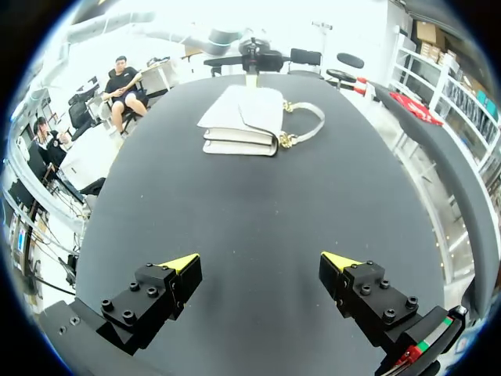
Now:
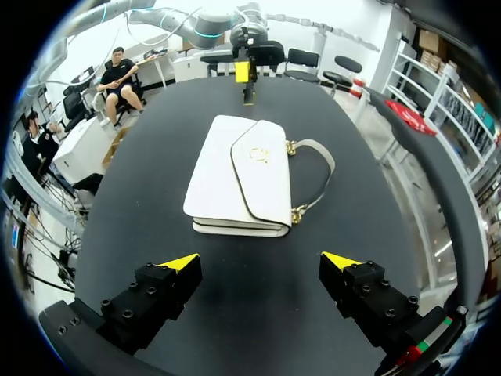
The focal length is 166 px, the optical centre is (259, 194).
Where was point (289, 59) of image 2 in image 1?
[291, 58]
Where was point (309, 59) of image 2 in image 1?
[312, 58]
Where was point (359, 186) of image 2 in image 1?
[373, 172]
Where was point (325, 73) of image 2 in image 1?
[328, 71]
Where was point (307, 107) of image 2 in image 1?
[312, 99]
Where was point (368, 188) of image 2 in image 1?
[382, 174]
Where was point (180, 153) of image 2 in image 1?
[183, 147]
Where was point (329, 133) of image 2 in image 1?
[337, 122]
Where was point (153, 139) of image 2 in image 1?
[157, 135]
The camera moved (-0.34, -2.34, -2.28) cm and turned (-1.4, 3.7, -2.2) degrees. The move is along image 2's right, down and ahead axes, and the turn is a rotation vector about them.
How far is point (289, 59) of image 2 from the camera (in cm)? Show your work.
In image 1: (291, 58)
Lens distortion: too large to triangulate
Estimated depth ≈ 122.7 cm
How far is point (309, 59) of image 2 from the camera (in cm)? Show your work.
In image 1: (312, 58)
Lens distortion: too large to triangulate
Estimated depth ≈ 121.0 cm
